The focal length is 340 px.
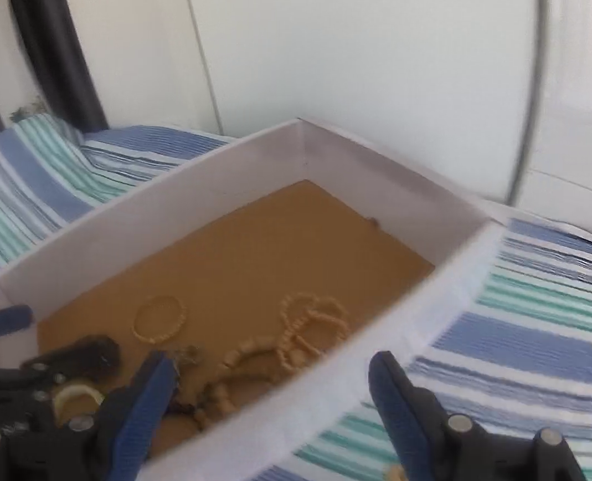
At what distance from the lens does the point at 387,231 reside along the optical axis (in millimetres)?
407

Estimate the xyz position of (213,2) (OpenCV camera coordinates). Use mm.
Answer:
(-120, -376, 425)

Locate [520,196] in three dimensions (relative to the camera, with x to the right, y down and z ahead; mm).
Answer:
(324, -66, 408)

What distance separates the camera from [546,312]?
11.62 inches

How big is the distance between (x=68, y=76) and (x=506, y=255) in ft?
2.786

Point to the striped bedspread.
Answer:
(581, 339)

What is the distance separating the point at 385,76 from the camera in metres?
0.411

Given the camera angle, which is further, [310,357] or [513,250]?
[513,250]

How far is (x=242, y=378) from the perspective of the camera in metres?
0.280

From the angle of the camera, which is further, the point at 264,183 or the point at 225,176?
the point at 264,183

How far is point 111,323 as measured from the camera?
340 mm

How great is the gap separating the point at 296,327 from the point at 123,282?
0.232 metres

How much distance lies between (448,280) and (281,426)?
153 mm

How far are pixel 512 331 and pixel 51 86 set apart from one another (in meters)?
0.921

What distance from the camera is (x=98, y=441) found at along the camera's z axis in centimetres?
6.0

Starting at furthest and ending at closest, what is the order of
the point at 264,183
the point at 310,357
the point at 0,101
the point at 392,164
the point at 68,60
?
the point at 0,101 > the point at 68,60 > the point at 264,183 > the point at 392,164 > the point at 310,357

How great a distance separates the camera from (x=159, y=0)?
0.408 m

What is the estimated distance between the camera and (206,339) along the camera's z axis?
317mm
